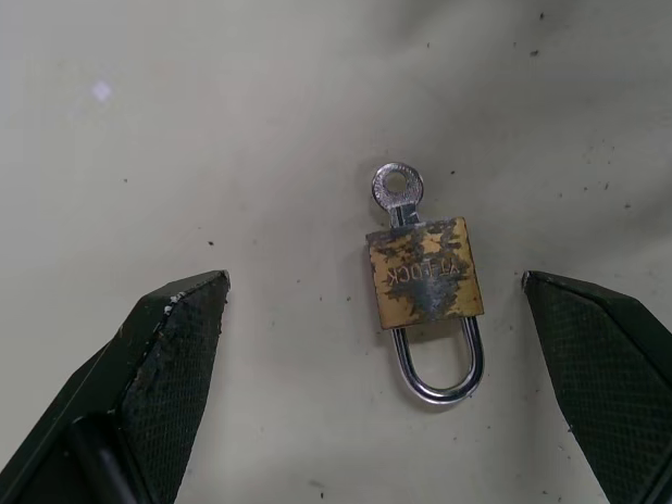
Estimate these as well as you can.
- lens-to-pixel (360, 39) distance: 11.5 cm
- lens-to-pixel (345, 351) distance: 10.3 cm
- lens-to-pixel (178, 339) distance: 7.5 cm
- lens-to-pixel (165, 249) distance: 11.0 cm
